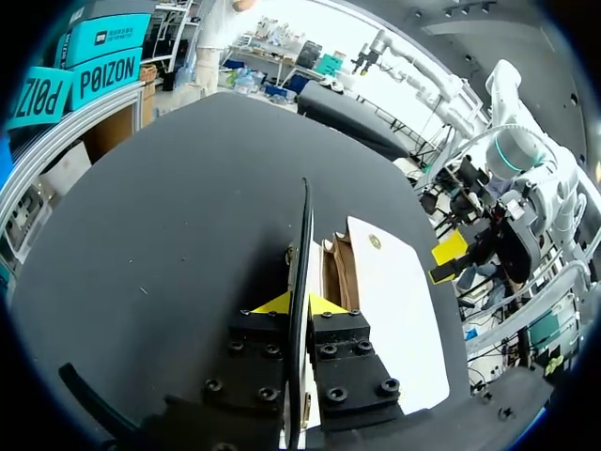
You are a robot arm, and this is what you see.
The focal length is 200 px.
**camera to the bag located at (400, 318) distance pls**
Roughly 0.134 meters.

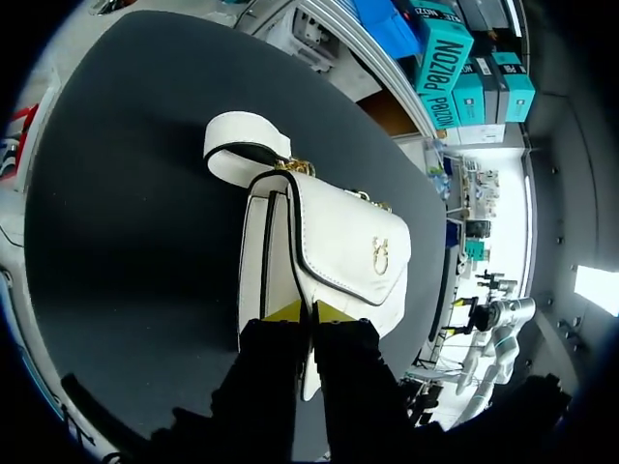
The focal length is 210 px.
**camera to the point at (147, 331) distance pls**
Roughly 0.087 meters.

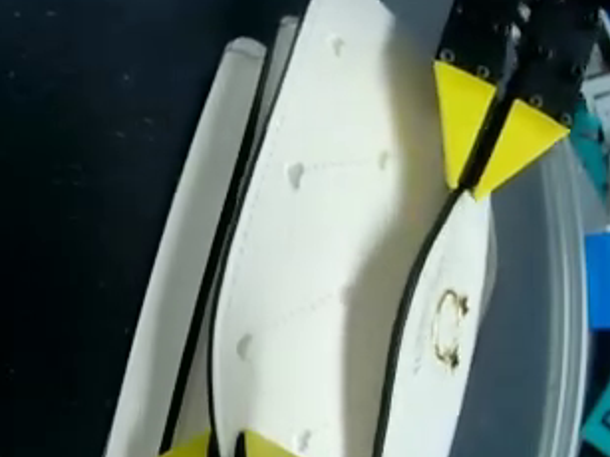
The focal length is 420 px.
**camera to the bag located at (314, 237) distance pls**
Roughly 0.117 meters.

